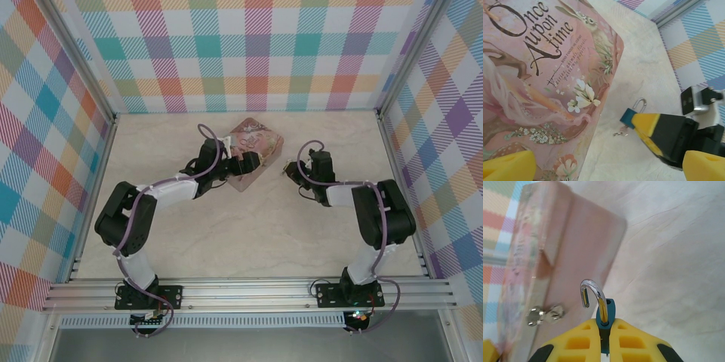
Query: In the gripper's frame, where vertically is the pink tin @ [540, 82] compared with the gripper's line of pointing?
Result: 2.9cm up.
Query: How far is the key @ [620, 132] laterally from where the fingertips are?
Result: 2.3cm to the right.
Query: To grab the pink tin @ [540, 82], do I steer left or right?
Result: Left.
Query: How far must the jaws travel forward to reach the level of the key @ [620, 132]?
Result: 17.1cm.
